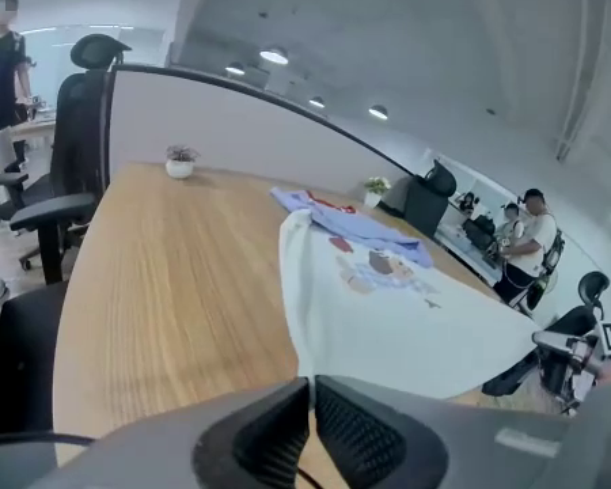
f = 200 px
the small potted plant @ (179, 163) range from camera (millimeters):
406
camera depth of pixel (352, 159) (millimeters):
875
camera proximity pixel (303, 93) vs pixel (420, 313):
pixel (420, 313)
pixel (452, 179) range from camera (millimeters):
1186
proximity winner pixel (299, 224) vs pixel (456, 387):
pixel (456, 387)
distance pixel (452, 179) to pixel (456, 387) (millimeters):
1403
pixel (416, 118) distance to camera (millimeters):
4854
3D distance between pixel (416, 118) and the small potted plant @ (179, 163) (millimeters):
6375
